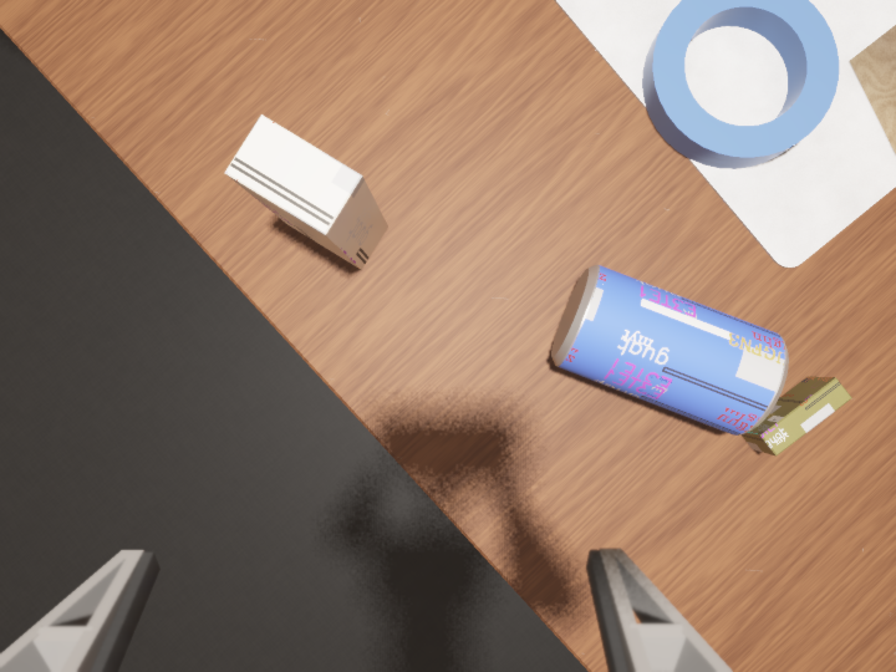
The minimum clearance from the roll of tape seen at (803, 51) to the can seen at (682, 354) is 9 centimetres.
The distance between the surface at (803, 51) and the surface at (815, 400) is 22 centimetres.
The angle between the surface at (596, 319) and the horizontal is 4°.
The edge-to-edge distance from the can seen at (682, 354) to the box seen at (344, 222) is 13 centimetres.
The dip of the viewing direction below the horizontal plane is 87°.
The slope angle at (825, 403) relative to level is 0°.
